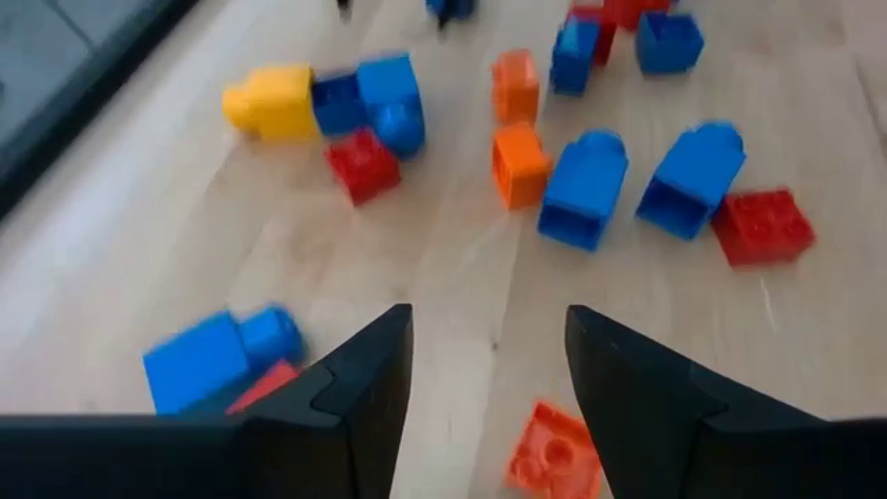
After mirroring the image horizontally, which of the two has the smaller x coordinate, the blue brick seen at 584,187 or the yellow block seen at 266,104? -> the blue brick
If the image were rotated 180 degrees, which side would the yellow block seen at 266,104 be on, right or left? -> right
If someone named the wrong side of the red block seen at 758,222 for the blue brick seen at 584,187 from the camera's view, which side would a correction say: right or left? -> left
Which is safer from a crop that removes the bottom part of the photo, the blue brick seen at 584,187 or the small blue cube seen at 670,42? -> the small blue cube
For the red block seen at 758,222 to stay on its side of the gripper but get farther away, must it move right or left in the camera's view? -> right
